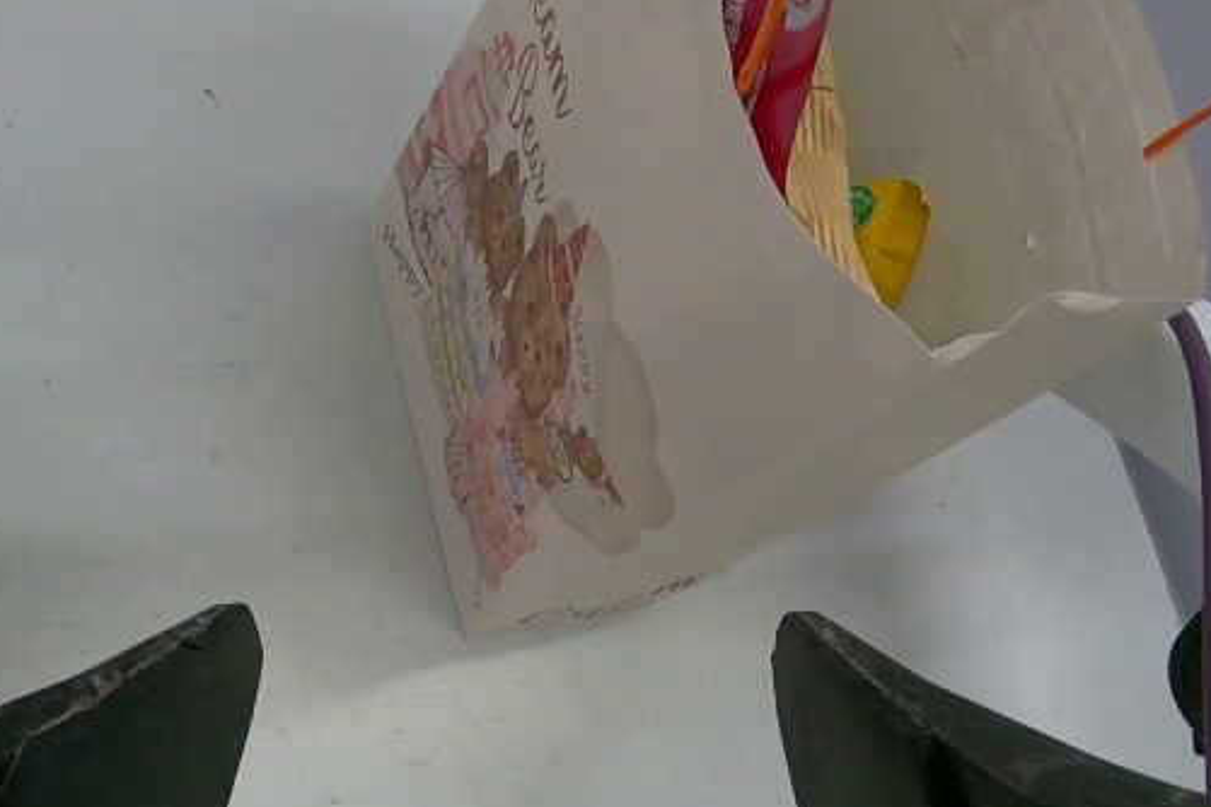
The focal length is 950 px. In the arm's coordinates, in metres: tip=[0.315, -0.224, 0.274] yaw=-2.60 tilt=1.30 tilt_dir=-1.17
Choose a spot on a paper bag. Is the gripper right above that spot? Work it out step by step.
Paper bag: at (651, 382)
Going straight down, the gripper lands at: (233, 789)
Offset right in the image ≈ 0.064 m
Offset up in the image ≈ 0.090 m
Image right, in the arm's axes = (cos(yaw), sin(yaw)) = (cos(-2.60), sin(-2.60)) = (-0.857, -0.516)
Image up, in the arm's axes = (-sin(yaw), cos(yaw)) = (0.516, -0.857)
Move = offset right × image right + offset up × image up = 0.064 × (-0.857, -0.516) + 0.090 × (0.516, -0.857) = (-0.008, -0.110) m
New position = tip + move = (0.315, -0.224) + (-0.008, -0.110) = (0.307, -0.334) m
Length of the move = √((-0.008)² + (-0.110)²) = 0.110 m
Lined up (within 0.02 m)? 0.110 ≥ 0.02, so no
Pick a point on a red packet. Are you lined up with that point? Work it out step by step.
Red packet: at (791, 56)
Going straight down, the gripper lands at: (233, 789)
Offset right in the image ≈ 0.050 m
Offset up in the image ≈ 0.124 m
Image right, in the arm's axes = (cos(yaw), sin(yaw)) = (cos(-2.60), sin(-2.60)) = (-0.857, -0.516)
Image up, in the arm's axes = (-sin(yaw), cos(yaw)) = (0.516, -0.857)
Move = offset right × image right + offset up × image up = 0.050 × (-0.857, -0.516) + 0.124 × (0.516, -0.857) = (0.021, -0.132) m
New position = tip + move = (0.315, -0.224) + (0.021, -0.132) = (0.336, -0.356) m
Length of the move = √(0.021² + (-0.132)²) = 0.134 m
Lined up (within 0.02 m)? 0.134 ≥ 0.02, so no
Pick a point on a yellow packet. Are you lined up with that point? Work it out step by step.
Yellow packet: at (888, 206)
Going straight down, the gripper lands at: (233, 789)
Offset right in the image ≈ 0.149 m
Offset up in the image ≈ 0.173 m
Image right, in the arm's axes = (cos(yaw), sin(yaw)) = (cos(-2.60), sin(-2.60)) = (-0.857, -0.516)
Image up, in the arm's axes = (-sin(yaw), cos(yaw)) = (0.516, -0.857)
Move = offset right × image right + offset up × image up = 0.149 × (-0.857, -0.516) + 0.173 × (0.516, -0.857) = (-0.038, -0.225) m
New position = tip + move = (0.315, -0.224) + (-0.038, -0.225) = (0.277, -0.449) m
Length of the move = √((-0.038)² + (-0.225)²) = 0.228 m
Lined up (within 0.02 m)? 0.228 ≥ 0.02, so no
